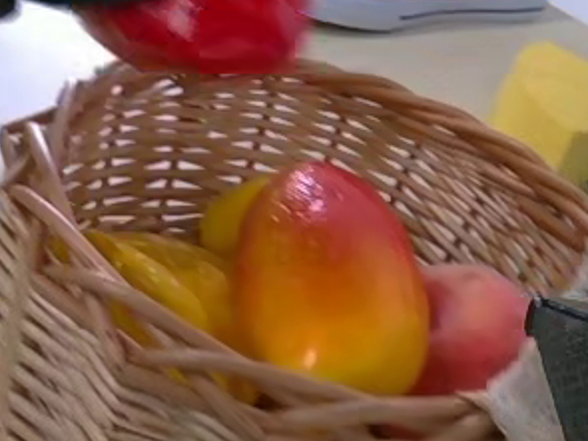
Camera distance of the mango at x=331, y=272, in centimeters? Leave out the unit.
23.3
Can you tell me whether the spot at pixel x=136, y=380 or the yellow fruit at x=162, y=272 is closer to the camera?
spot at pixel x=136, y=380
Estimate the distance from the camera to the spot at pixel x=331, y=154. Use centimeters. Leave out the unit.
33.6
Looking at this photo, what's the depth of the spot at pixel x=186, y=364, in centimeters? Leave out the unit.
16.9
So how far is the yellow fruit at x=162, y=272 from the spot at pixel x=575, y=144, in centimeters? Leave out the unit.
29.7
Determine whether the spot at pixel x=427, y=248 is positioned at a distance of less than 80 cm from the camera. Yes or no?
yes
